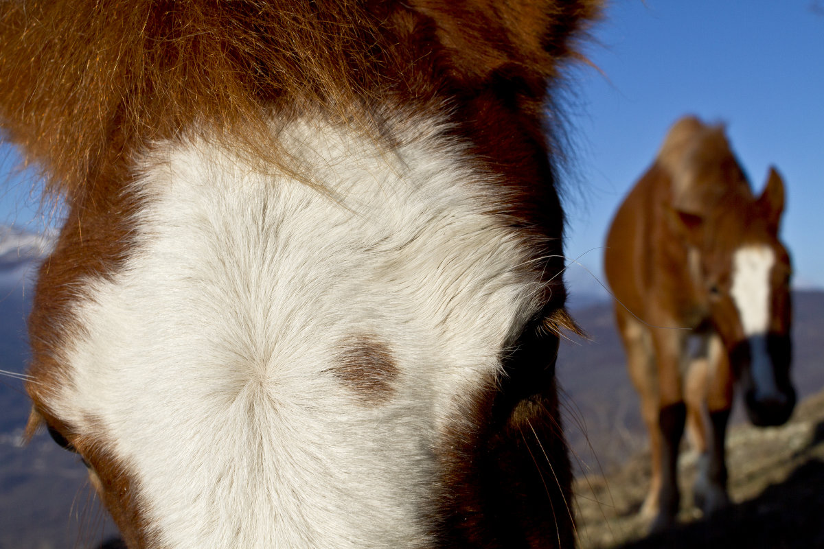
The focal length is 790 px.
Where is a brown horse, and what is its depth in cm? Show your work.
Pixel: (700, 298)
Edge pixels: (697, 120), (707, 512)
Size in the image = √((707 − 697)² + (512 − 120)²) = 392 px
Real size ≈ 145.0 cm
Depth = focal length × real size / size in the image = 790 × 145.0 / 392 = 292.2 cm
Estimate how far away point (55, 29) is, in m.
1.256
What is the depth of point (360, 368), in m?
1.174
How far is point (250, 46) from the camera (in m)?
1.245
